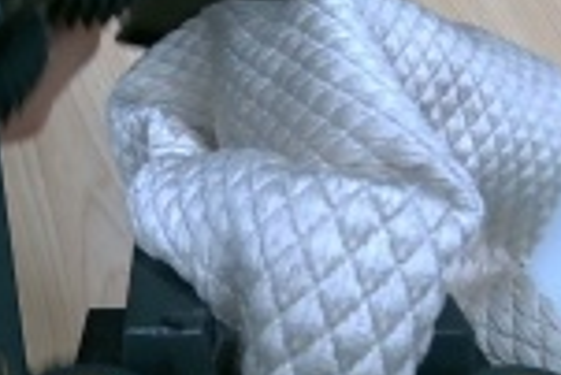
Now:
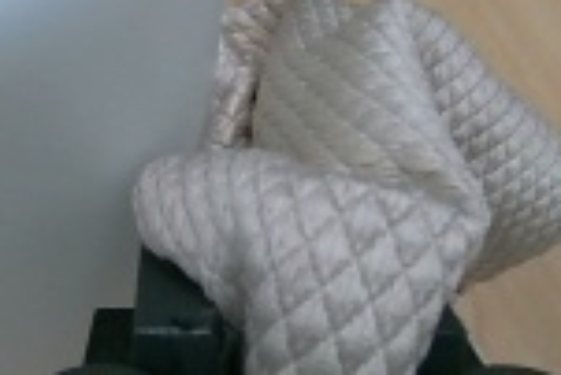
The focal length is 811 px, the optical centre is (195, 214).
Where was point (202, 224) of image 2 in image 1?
moved
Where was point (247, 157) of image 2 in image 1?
moved
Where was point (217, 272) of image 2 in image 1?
moved
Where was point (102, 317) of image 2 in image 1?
on the gripper
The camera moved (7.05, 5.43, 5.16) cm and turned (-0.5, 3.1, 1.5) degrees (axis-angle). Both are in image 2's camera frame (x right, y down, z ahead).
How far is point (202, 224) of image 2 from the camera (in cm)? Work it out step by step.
Match in image 1: it moved, so can't triangulate
Depth ≈ 8.0 cm
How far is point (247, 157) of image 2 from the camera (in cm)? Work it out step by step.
Match in image 1: it moved, so can't triangulate
Depth ≈ 8.1 cm
